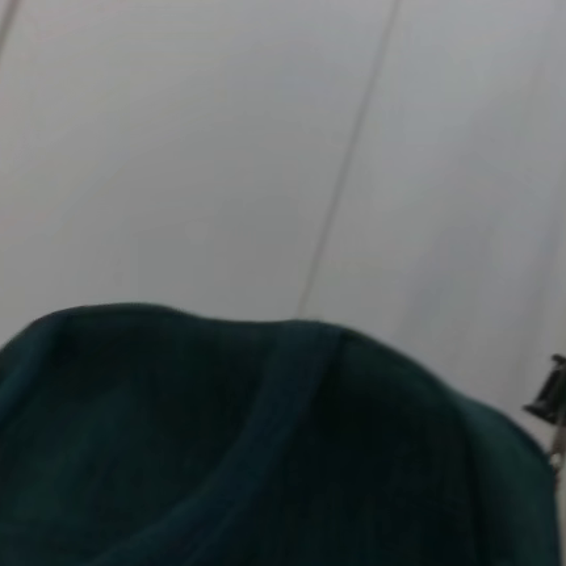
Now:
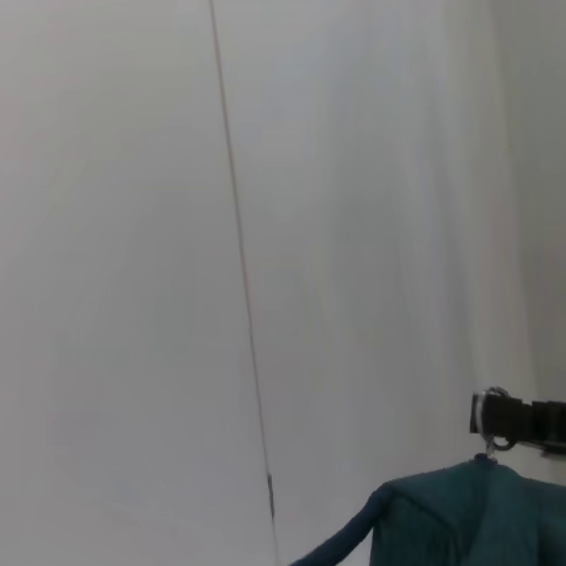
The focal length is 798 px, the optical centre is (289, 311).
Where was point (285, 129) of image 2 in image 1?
[408, 143]
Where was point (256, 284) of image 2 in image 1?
[325, 256]
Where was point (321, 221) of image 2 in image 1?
[407, 236]
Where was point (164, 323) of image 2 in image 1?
[232, 242]
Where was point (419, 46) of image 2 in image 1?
out of view
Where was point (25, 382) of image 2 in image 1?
[103, 222]
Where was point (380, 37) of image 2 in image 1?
[533, 112]
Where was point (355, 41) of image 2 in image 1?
[507, 103]
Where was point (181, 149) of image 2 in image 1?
[308, 112]
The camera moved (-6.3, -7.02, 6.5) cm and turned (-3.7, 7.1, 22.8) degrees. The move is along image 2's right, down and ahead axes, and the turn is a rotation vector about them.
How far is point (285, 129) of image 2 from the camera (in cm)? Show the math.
Same point in image 1: (408, 143)
Lens distortion: small
Corrected for the turn = (408, 143) rotated by (3.7, -7.1, -22.8) degrees = (227, 77)
Disparity in x = 227 - 285 = -58 px
Pixels from centre = 227 - 289 = -62 px
Depth = (focal length * move right - pixels from centre * move ahead) / disparity = (798 * (-6.3) - (-62) * 6.5) / (-58) = (-5027.4 - (-403)) / (-58) = -4624.4 / (-58) = 79.7 cm
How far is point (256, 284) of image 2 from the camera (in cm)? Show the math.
Same point in image 1: (325, 256)
Lens distortion: small
Corrected for the turn = (325, 256) rotated by (3.7, -7.1, -22.8) degrees = (194, 215)
Disparity in y = 215 - 284 = -69 px
Pixels from centre = 215 - 311 = -96 px
Depth = (focal length * move down - pixels from centre * move ahead) / disparity = (798 * (-7.02) - (-96) * 6.5) / (-69) = (-5601.96 - (-624)) / (-69) = -4977.96 / (-69) = 72.1 cm
